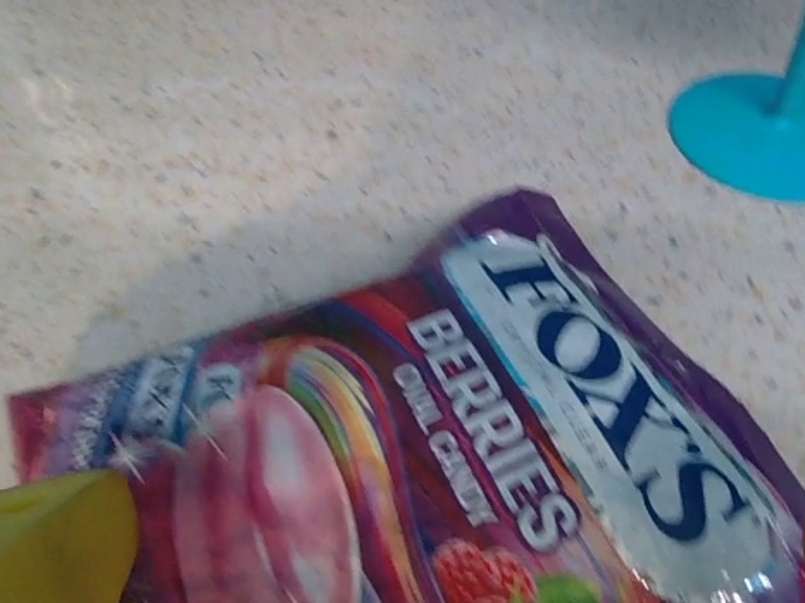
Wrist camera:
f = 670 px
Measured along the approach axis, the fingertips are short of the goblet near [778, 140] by 0.167 m.
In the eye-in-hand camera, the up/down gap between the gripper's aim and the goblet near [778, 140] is 0.005 m up.
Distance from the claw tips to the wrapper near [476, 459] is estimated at 0.037 m.
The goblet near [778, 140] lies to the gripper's right.
